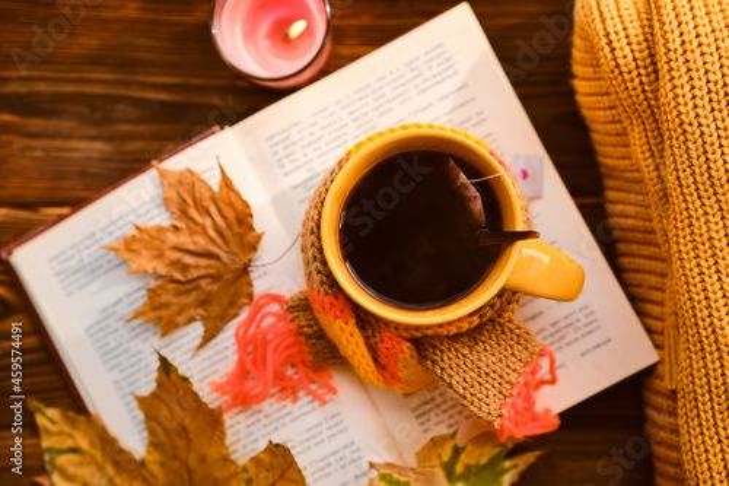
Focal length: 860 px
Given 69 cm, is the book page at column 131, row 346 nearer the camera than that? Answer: yep
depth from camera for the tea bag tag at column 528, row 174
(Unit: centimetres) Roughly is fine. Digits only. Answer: 43
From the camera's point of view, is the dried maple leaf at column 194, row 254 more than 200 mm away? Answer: yep
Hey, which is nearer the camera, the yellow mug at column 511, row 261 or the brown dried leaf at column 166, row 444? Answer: yellow mug
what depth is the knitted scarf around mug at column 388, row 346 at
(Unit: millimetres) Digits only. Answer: 388
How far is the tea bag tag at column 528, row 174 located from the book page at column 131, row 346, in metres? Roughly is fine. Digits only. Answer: 0.22
